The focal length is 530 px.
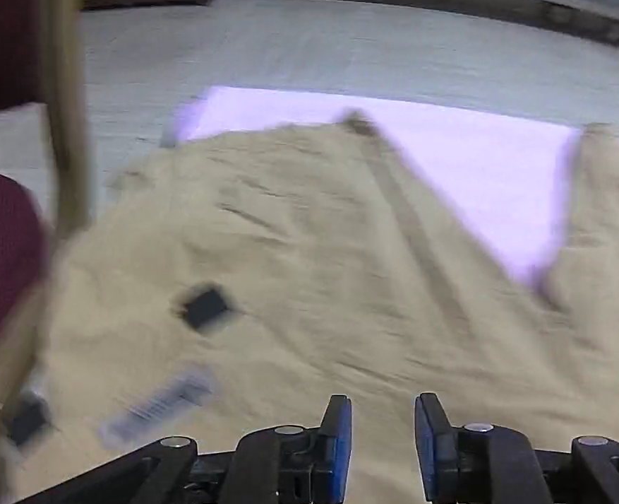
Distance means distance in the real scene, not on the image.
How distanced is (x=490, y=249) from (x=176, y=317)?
0.202 metres

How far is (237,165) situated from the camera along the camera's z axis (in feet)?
1.307

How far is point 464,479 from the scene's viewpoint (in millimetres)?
89

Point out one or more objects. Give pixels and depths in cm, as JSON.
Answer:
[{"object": "trousers", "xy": [388, 278], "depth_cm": 31.0}, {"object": "pink cloth", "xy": [495, 157], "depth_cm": 44.6}]

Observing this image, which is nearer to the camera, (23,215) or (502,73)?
(23,215)

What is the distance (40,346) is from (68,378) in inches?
1.19

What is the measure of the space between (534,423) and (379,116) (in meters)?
0.333

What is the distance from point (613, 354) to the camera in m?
0.262

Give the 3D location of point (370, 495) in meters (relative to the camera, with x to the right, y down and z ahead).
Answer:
(0.025, 0.108, 0.215)

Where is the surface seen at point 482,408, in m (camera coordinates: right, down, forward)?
(0.085, 0.079, 0.244)

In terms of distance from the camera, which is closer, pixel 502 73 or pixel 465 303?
pixel 465 303

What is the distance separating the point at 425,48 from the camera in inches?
62.58

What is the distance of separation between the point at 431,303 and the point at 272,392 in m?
0.105

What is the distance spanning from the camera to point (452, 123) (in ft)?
1.586

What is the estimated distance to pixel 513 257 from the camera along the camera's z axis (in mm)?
346

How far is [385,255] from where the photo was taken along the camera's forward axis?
0.323 metres

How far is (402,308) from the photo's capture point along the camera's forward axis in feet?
0.961

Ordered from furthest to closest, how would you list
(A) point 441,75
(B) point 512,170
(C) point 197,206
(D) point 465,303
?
(A) point 441,75, (B) point 512,170, (C) point 197,206, (D) point 465,303
